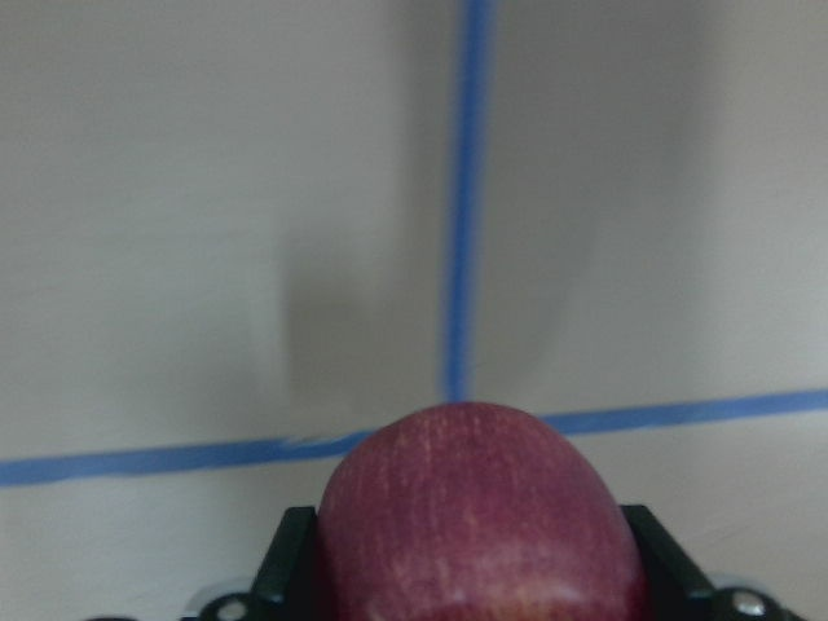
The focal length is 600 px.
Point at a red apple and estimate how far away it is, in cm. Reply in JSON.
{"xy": [463, 514], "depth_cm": 11.3}
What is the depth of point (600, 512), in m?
0.125
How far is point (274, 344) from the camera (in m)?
0.225
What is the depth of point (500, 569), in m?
0.109
